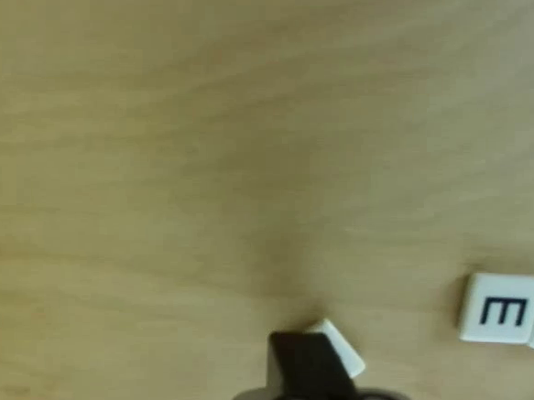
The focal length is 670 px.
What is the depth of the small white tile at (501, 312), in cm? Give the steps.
True size ≈ 1.9 cm
Endpoints: (499, 342), (504, 274)
Apparent size = sqrt((504 - 499)^2 + (342 - 274)^2) = 68 px
Distance from the camera = focal length * true size / apparent size = 670 * 1.9 / 68 = 18.7 cm
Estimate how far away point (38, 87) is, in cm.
16.0
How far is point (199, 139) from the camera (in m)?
0.16
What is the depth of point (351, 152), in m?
0.17
